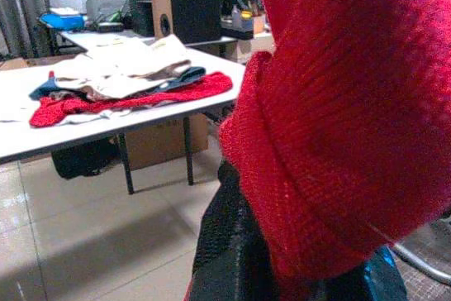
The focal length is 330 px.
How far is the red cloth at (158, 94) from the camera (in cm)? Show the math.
Real size ≈ 48.6 cm
Endpoints: (34, 113), (231, 84)
Apparent size = sqrt((231 - 34)^2 + (113 - 84)^2) = 199 px
Distance from the camera = focal length * real size / apparent size = 330 * 48.6 / 199 = 80.6 cm
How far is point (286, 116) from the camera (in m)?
0.06
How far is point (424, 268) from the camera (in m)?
0.75
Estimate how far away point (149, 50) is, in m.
0.96
